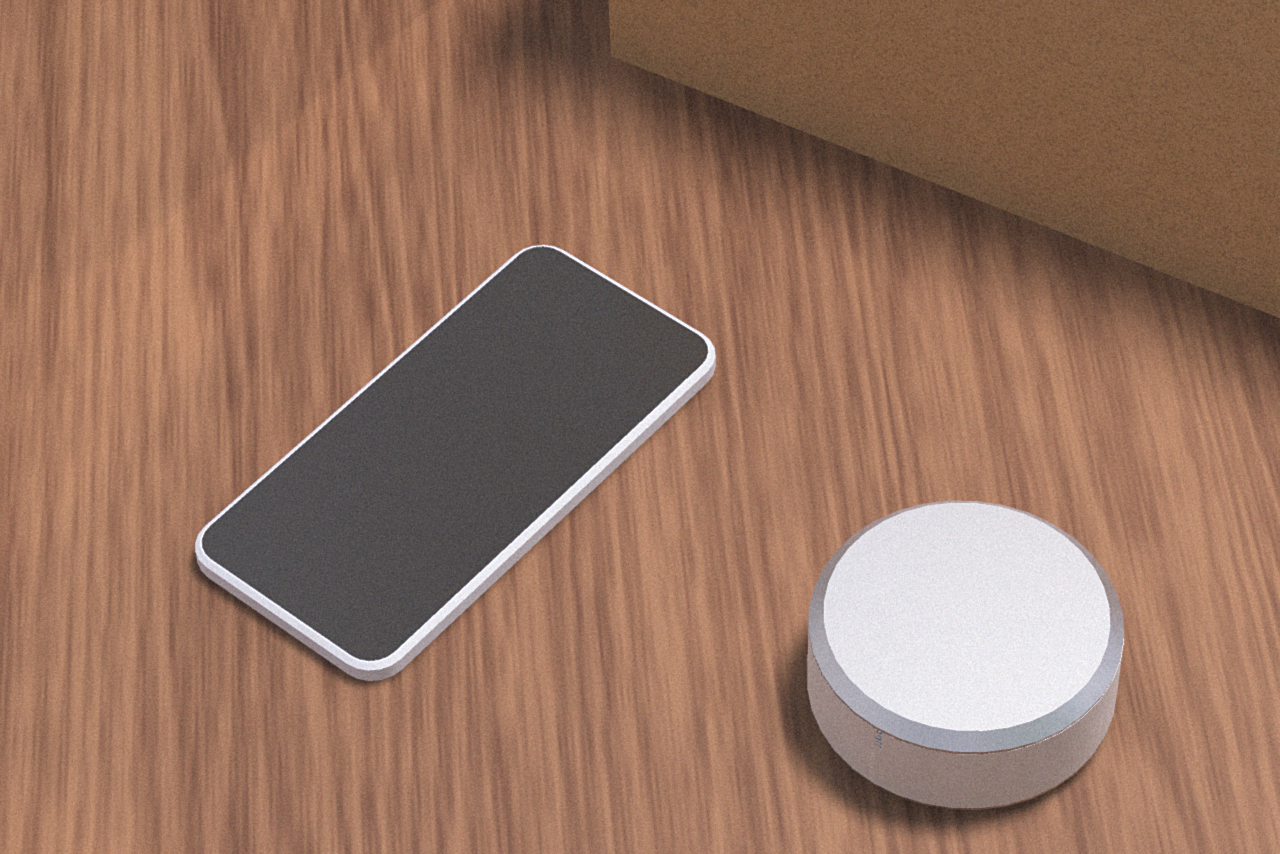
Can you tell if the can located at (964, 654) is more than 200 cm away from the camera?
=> nope
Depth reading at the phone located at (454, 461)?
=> I'd say 104.0 cm.
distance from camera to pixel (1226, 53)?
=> It's roughly 101.5 cm from the lens.
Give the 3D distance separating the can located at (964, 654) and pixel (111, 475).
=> About 26.2 cm, straight-line.
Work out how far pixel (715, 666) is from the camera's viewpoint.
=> About 100.1 cm from the camera.
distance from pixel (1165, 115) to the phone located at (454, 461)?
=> Roughly 23.0 cm.
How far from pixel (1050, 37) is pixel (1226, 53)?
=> It's about 5.7 cm.
